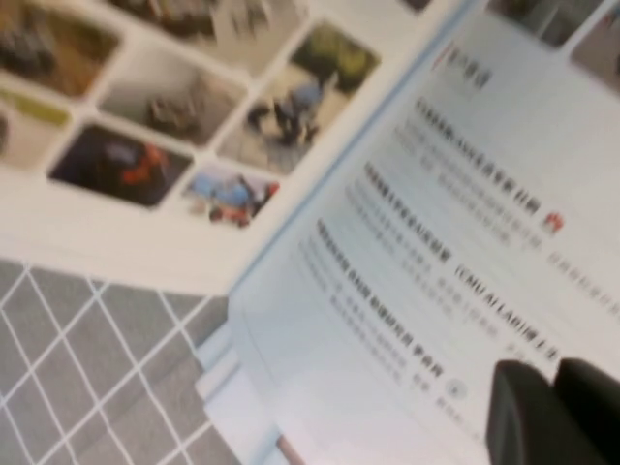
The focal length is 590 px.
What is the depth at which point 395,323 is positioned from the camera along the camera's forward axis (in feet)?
0.672

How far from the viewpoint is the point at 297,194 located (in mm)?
261

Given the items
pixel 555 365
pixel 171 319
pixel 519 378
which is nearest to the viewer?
pixel 519 378

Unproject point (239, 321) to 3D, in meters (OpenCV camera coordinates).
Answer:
(-0.030, 0.034, 0.261)

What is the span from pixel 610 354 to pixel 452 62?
112 millimetres

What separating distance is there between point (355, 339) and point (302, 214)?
0.064 metres

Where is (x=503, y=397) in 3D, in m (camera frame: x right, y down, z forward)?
(0.033, 0.026, 0.101)

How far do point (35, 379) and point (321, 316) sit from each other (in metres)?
0.221

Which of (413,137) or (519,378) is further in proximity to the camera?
(413,137)

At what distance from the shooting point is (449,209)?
197 millimetres

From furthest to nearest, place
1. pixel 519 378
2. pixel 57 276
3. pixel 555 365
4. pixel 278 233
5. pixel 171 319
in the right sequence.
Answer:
pixel 57 276, pixel 171 319, pixel 278 233, pixel 555 365, pixel 519 378

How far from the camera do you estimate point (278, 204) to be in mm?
262

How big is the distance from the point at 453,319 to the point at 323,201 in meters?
0.077

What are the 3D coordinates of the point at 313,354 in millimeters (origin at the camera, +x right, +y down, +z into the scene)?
(2, 42, 223)

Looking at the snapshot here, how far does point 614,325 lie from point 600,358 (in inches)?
0.42

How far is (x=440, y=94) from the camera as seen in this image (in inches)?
8.37

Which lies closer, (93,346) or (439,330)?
(439,330)

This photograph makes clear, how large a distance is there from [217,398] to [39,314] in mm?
143

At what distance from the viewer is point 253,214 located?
26.3 cm

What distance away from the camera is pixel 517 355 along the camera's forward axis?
185 mm

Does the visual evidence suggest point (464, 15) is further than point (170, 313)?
No

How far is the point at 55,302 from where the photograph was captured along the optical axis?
34.5 cm

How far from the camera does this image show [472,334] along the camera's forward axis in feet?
0.628
